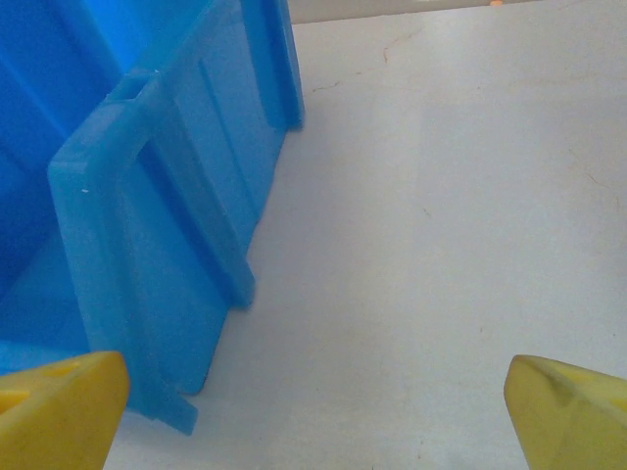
> distance from camera to the point at <71, 420>? A rough figure will do. Reply in plain English.
In camera coordinates, the point at <71, 420> has a depth of 75 mm.
> distance from camera to the point at <145, 228>? A rough figure will do. Reply in plain English.
In camera coordinates, the point at <145, 228> has a depth of 112 mm.
> distance from camera to the point at <234, 368>? A rough figure will do. Reply in plain English.
In camera coordinates, the point at <234, 368> has a depth of 166 mm.
> distance from camera to the point at <560, 32>? A rough figure will do. Reply in plain English.
In camera coordinates, the point at <560, 32> has a depth of 290 mm.
> distance from camera to the point at <103, 119>? A rough figure will do. Reply in plain English.
In camera coordinates, the point at <103, 119> has a depth of 95 mm.
> distance from camera to the point at <354, 254>? A rough figure will do. Reply in plain English.
In camera coordinates, the point at <354, 254> has a depth of 194 mm.
